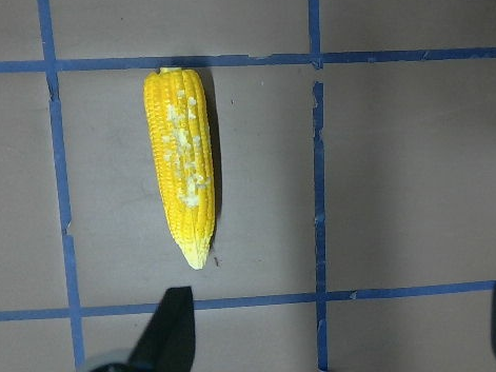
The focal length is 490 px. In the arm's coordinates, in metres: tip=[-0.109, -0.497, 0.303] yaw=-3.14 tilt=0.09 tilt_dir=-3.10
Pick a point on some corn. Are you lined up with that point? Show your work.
Corn: pixel (175, 102)
Going straight down, the gripper lands at: (287, 147)
Offset right in the image ≈ -0.094 m
Offset up in the image ≈ 0.048 m
Image right, in the arm's axes = (cos(yaw), sin(yaw)) = (cos(-3.14), sin(-3.14)) = (-1.000, -0.002)
Image up, in the arm's axes = (-sin(yaw), cos(yaw)) = (0.002, -1.000)
Move = offset right · image right + offset up · image up = -0.094 · (-1.000, -0.002) + 0.048 · (0.002, -1.000) = (0.094, -0.048) m
New position = tip + move = (-0.109, -0.497) + (0.094, -0.048) = (-0.015, -0.545) m
Length of the move = √(0.094² + (-0.048)²) = 0.106 m
Lined up (within 0.02 m)? 0.106 ≥ 0.02, so no
